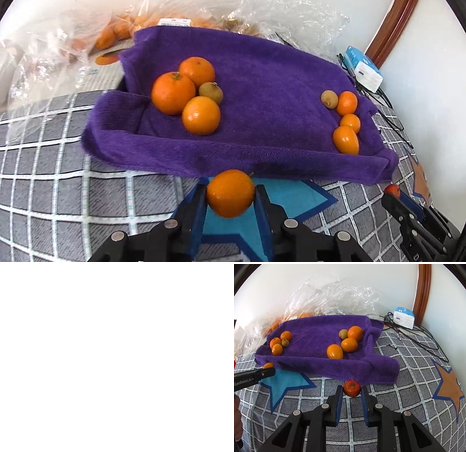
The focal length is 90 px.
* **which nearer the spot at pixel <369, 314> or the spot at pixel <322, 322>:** The spot at pixel <322, 322>
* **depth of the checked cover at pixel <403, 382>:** 149 mm
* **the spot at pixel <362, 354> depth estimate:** 197 mm
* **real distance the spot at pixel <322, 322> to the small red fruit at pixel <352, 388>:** 271 mm
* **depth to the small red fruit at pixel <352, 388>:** 108 mm
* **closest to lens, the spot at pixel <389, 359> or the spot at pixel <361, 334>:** The spot at pixel <389, 359>
